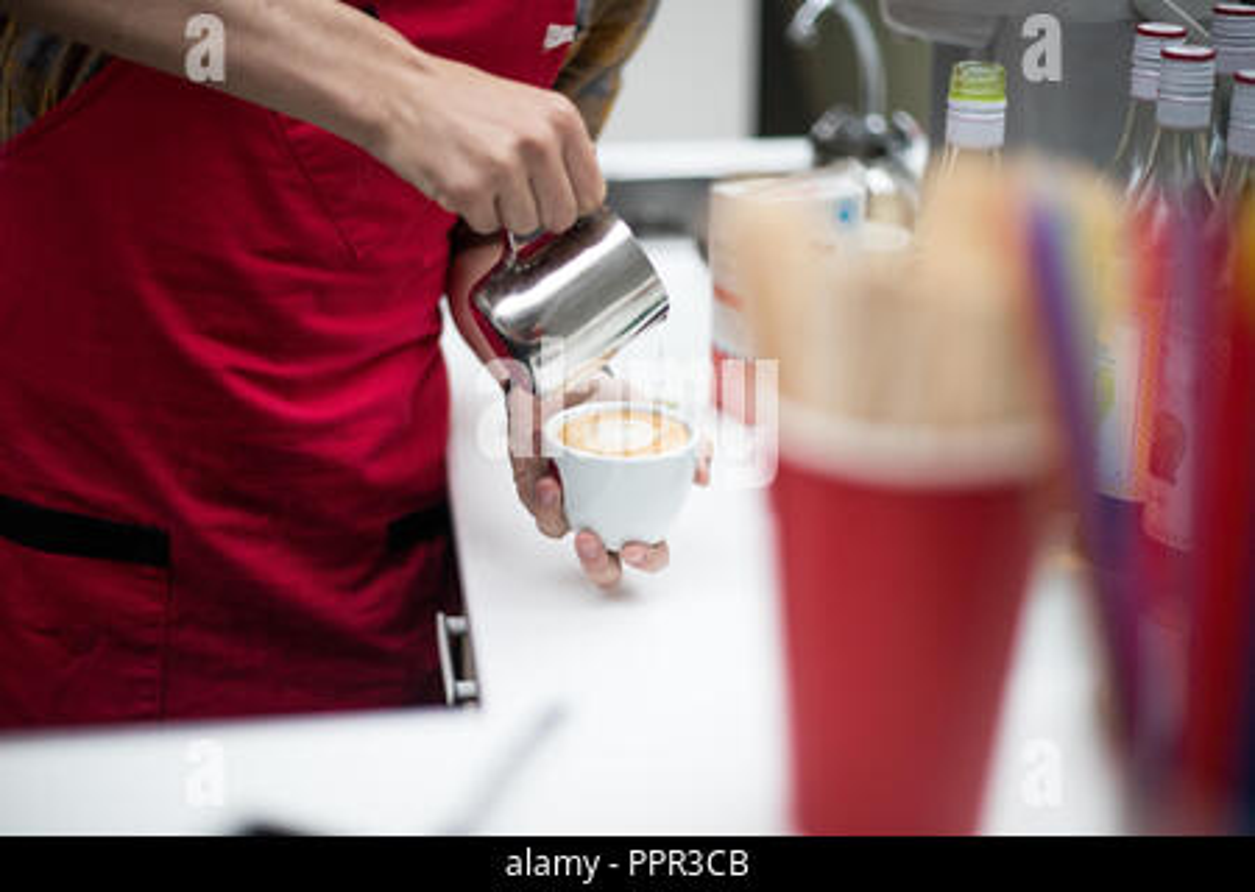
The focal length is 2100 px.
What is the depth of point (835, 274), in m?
0.79
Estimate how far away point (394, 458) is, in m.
1.43
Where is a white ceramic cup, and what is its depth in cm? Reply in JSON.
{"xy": [623, 480], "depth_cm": 117.2}
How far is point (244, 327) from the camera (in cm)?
134.8
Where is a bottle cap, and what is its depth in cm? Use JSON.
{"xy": [977, 107], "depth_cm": 115.6}
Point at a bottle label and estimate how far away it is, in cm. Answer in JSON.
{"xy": [1175, 439], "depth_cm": 100.7}
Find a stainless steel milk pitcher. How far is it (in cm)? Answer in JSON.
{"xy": [567, 302], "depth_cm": 117.1}
